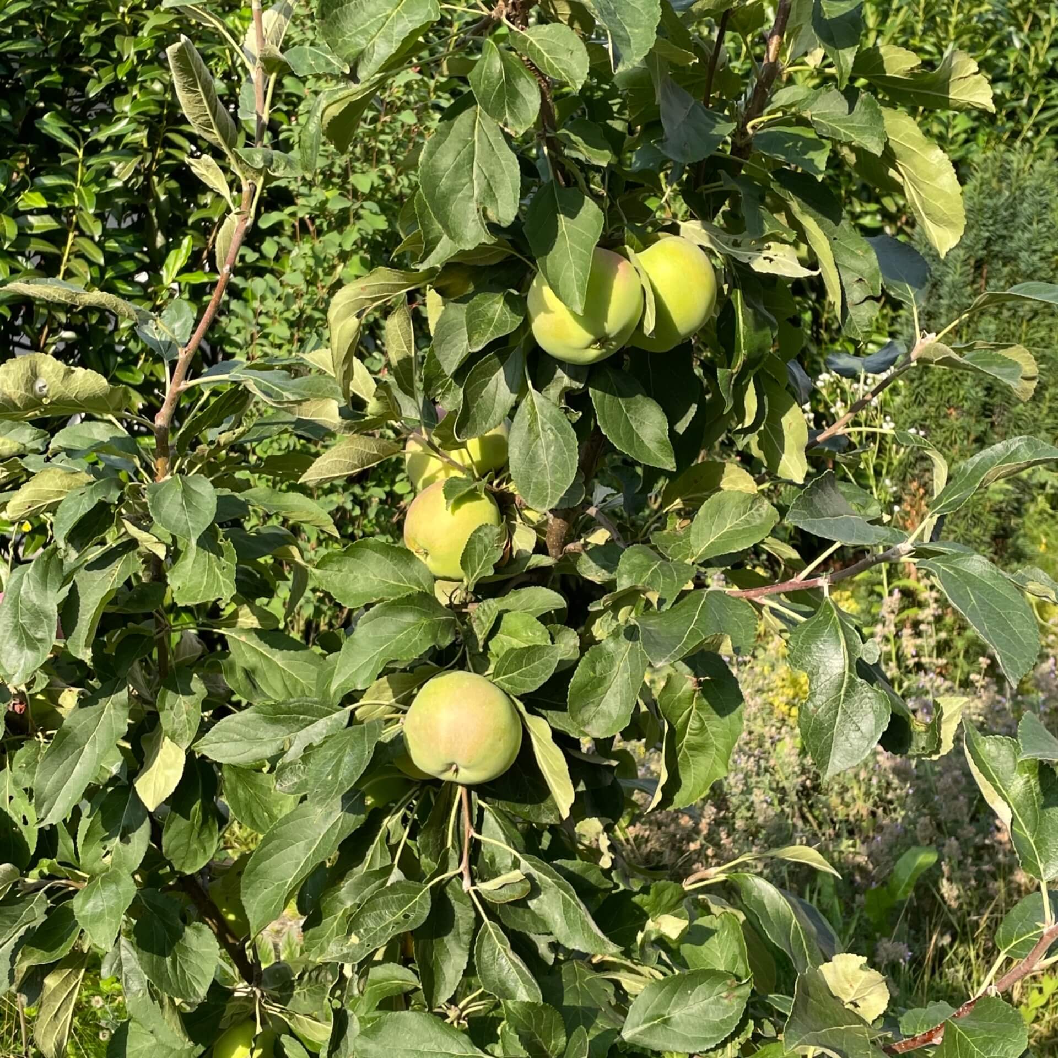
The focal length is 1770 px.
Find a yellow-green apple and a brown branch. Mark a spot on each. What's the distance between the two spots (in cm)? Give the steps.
Yellow-green apple: pixel (463, 729), depth ≈ 105.8 cm
Brown branch: pixel (195, 342), depth ≈ 115.2 cm
Difference in the image plane ≈ 29.9 cm
Depth difference = 115.2 - 105.8 = 9.4 cm
Total distance = √(difference in the image plane² + depth difference²) = √(29.9² + 9.4²) = 31.3 cm
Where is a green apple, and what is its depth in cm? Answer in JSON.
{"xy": [595, 317], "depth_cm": 103.8}
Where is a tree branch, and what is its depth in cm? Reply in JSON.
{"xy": [827, 578], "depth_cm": 104.0}
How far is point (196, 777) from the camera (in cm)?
126.0
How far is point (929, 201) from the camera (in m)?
1.145
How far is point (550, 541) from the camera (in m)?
1.227
